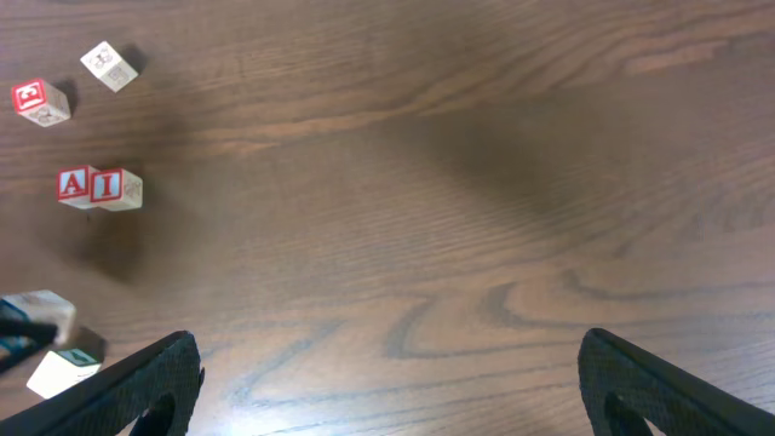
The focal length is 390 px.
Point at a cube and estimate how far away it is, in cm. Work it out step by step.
Pixel: (116, 185)
Endpoints: (116, 168), (116, 210)
Size in the image = 210 − 168 = 42 px
Actual size ≈ 3.9 cm
Distance from the camera = focal length × actual size / size in the image = 390 × 3.9 / 42 = 36.2 cm
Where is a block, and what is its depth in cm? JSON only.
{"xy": [41, 104], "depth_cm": 37.5}
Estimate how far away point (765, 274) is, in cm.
35.8
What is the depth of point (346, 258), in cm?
36.7
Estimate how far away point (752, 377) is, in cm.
33.8
